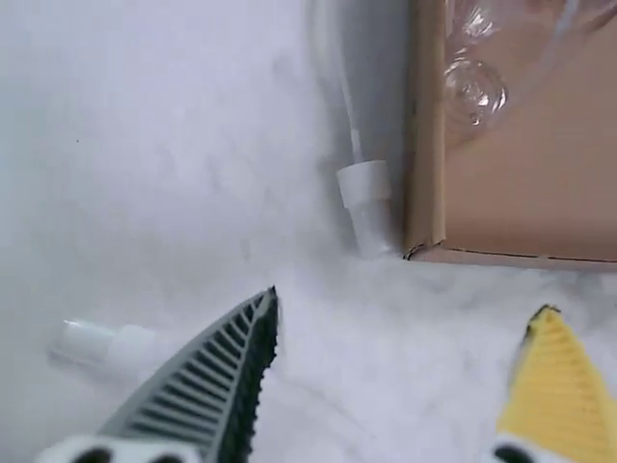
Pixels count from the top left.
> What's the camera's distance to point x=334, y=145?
19.6 cm
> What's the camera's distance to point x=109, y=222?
19.1 cm
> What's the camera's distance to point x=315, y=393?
18.5 cm
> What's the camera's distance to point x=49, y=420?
18.2 cm
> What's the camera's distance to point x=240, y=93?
19.7 cm
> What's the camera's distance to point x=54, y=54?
19.7 cm
